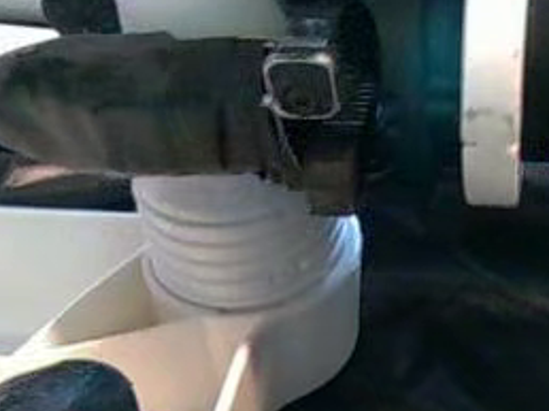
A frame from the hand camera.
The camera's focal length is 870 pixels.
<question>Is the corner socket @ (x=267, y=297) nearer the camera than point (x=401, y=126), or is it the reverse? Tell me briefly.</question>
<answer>Point (x=401, y=126) sits closer.</answer>
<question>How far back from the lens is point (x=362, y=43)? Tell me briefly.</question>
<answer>Close to 155 mm.</answer>
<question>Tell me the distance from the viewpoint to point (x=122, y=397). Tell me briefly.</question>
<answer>Its depth is about 97 mm.</answer>
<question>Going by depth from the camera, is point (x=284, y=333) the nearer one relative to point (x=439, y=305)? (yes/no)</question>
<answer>Yes.</answer>
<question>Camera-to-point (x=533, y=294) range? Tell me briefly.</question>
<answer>Approximately 231 mm.</answer>
